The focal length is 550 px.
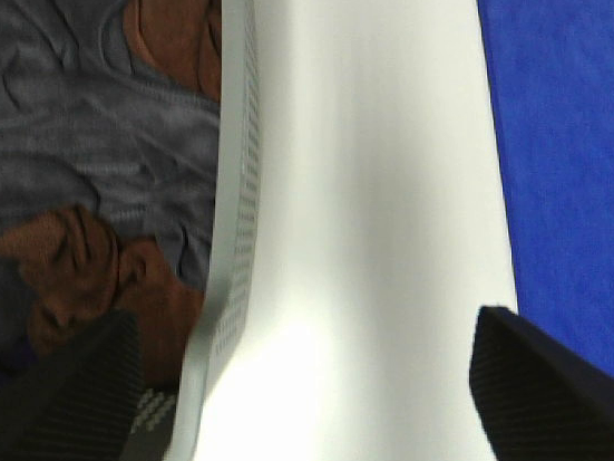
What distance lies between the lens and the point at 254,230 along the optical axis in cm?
37.5

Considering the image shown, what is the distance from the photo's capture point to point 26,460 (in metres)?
0.075

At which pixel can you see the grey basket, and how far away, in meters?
[230, 183], 0.248 meters

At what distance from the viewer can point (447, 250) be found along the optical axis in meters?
0.398

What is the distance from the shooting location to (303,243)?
0.401 metres

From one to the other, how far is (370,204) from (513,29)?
166 millimetres

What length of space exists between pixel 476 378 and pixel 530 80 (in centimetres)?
33.6

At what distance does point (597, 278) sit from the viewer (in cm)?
39.2

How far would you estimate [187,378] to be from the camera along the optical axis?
0.712 feet

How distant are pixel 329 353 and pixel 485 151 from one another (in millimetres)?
184

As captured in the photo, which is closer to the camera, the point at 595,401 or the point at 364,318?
the point at 595,401

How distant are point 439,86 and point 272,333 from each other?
8.56 inches

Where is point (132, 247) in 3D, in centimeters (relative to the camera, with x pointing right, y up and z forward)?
(-11.7, -1.1, 36.9)

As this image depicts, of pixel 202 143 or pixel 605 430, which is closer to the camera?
pixel 605 430

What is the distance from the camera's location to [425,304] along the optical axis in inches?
15.65

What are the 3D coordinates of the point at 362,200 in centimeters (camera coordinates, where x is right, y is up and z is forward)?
(4.1, 2.2, 40.1)

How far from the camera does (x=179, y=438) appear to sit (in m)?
0.214
